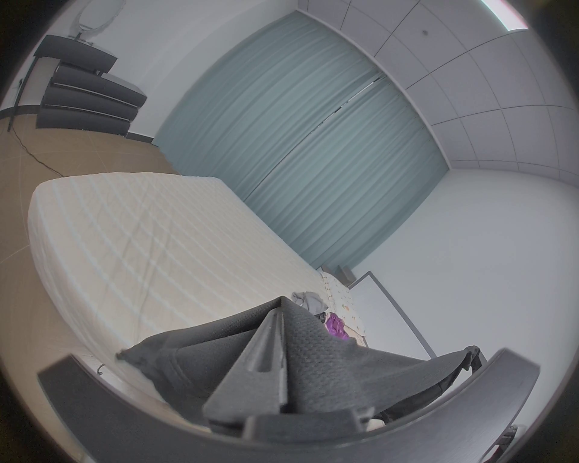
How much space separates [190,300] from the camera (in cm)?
41.2

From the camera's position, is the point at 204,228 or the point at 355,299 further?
the point at 355,299

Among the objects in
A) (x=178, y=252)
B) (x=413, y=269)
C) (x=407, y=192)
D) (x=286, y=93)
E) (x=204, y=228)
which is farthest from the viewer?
(x=407, y=192)

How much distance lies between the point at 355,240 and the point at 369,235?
0.21 m

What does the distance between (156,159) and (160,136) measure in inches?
18.79

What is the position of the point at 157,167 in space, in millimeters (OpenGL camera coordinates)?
(-1525, 748, -1405)

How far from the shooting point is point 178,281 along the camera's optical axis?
42.2 centimetres

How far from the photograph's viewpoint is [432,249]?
1.26 m

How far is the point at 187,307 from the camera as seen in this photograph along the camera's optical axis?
38.6 cm

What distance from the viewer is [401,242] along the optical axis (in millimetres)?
1698

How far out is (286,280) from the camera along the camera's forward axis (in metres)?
1.02

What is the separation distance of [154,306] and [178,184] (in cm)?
75.2

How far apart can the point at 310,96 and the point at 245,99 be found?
76.0 centimetres

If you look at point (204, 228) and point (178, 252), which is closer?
point (178, 252)

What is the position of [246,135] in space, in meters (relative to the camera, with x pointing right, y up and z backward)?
(-0.490, 1.110, -1.601)

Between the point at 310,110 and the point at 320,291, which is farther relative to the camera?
the point at 310,110

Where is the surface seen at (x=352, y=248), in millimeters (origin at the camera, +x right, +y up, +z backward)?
(857, -232, -2017)

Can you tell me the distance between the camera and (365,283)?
1684mm

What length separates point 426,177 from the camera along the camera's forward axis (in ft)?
5.55

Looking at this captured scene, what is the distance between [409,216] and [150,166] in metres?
3.31

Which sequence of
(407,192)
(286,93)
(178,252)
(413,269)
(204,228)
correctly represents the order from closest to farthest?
(178,252) → (204,228) → (413,269) → (286,93) → (407,192)

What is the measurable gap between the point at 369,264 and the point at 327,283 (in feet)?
2.45

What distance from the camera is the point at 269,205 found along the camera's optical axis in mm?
1845
